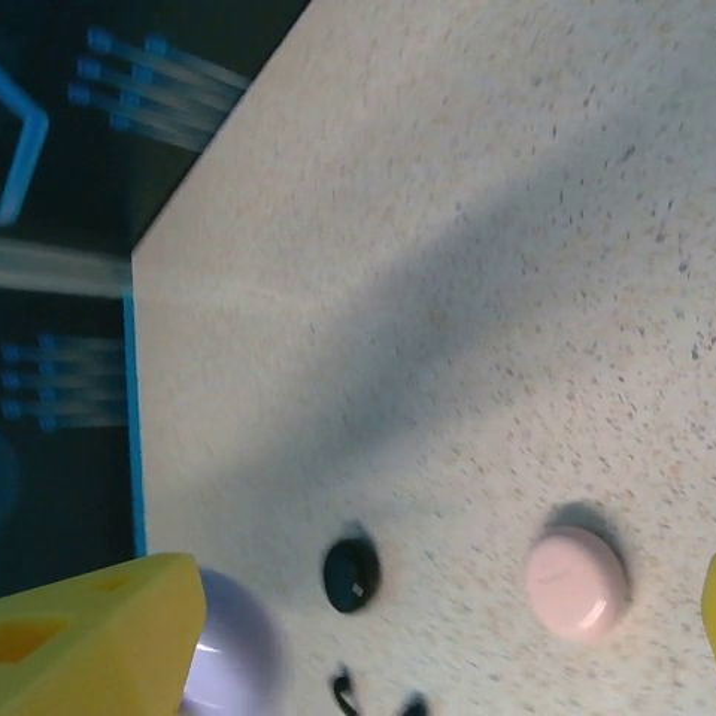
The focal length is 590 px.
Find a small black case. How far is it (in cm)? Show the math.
Position in the image: (352, 573)
Endpoints: (344, 538), (358, 608)
Apparent span = √((358 - 344)² + (608 - 538)²) = 71 px
Real span ≈ 4.5 cm
Depth = focal length × real span / apparent span = 590 × 4.5 / 71 = 37.4 cm
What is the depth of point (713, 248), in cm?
23.5
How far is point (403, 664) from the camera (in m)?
0.360
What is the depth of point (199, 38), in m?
0.502
